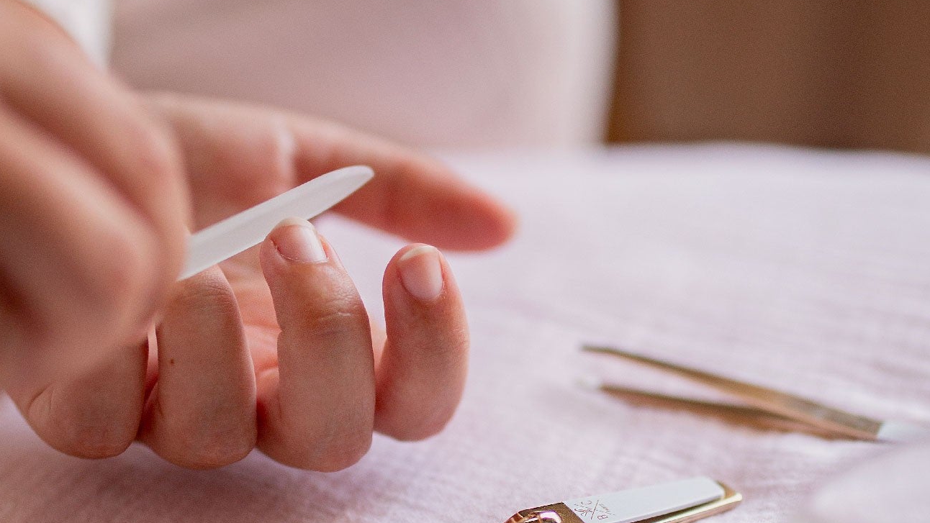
what is distance between the gold tweezers at pixel x=759, y=402 and the surface at x=337, y=308
(Unit: centimeters) Number only.
11.7

what is distance between the surface at x=100, y=265 and the surface at x=143, y=509
(Unit: centimeters) Number only.
10.1

Camera distance of the gold tweezers at pixel x=759, y=402? (Unit: centimeters) Number only.
38.1

What's the z-distance of the surface at x=143, y=509 from the camera? (Unit: centimeters) Number only.
33.4

Determine the additional camera distance of the surface at x=337, y=308 over the surface at x=100, y=265. (Unit: centimeters) Number only.
8.0

please estimate depth for the surface at x=718, y=439
(Unit: centimeters) Number only.
36.6

